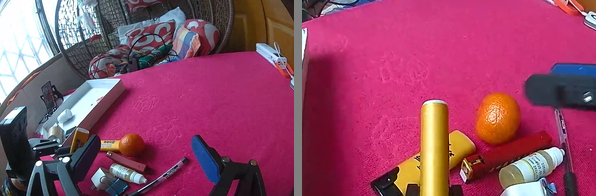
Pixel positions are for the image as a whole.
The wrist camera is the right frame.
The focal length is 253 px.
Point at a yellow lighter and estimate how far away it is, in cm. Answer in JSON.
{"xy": [434, 176], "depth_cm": 10.0}
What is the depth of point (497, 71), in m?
0.272
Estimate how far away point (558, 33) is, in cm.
37.3
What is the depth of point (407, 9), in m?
0.370
